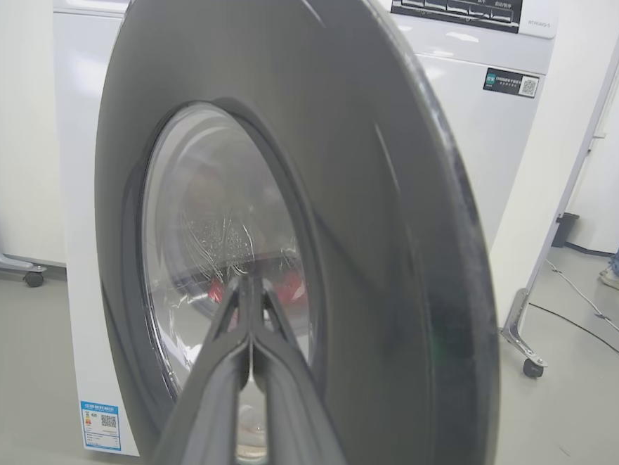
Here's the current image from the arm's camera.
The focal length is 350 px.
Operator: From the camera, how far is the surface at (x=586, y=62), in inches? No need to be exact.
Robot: 37 inches.
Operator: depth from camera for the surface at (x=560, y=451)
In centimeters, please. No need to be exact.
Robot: 82 centimeters.
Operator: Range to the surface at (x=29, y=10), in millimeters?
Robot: 744 millimeters.
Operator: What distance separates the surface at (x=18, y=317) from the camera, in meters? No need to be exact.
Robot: 0.84 meters.
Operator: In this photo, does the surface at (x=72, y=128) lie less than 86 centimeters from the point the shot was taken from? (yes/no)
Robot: Yes.
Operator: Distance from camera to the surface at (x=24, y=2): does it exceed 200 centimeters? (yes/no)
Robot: No.
